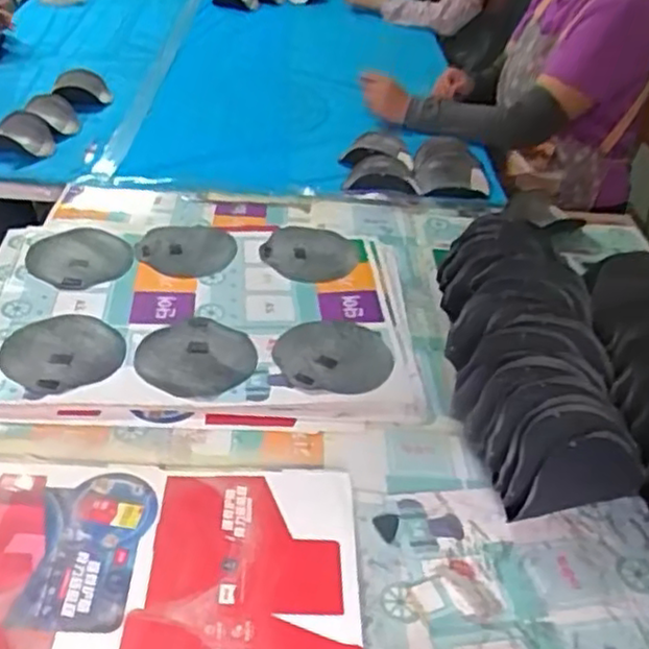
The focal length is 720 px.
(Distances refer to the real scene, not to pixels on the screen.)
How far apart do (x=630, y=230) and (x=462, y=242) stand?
1.627 feet

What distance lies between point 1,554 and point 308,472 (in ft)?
1.040

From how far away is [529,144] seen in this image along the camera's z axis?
172.1 centimetres

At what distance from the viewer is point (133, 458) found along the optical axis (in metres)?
0.780

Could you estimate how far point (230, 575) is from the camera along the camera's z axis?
0.671 m

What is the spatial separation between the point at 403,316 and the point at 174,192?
51.5cm

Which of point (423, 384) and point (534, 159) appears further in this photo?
point (534, 159)

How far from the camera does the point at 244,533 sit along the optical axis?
70.7 cm

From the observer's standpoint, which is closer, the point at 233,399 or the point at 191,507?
the point at 191,507

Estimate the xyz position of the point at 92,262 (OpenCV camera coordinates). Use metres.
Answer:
(-0.356, -0.095, 1.079)

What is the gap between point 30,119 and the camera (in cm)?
140.8

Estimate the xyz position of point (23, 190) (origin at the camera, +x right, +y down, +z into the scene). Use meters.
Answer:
(-0.581, -0.259, 1.351)

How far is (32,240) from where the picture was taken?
3.680 ft

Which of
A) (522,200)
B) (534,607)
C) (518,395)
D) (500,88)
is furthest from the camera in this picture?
(500,88)

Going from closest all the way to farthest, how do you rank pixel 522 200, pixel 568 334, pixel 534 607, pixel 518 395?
pixel 534 607, pixel 518 395, pixel 568 334, pixel 522 200

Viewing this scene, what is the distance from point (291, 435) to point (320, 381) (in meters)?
0.092

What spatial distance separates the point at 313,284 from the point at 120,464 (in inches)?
17.11

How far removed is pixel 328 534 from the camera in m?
0.714

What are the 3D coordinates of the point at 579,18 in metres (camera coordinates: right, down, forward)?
(0.565, -0.681, 1.649)

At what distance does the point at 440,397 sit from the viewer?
93.0 cm

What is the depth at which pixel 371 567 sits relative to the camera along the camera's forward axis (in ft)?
2.319

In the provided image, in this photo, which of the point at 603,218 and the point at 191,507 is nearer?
the point at 191,507

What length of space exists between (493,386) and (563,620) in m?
0.249
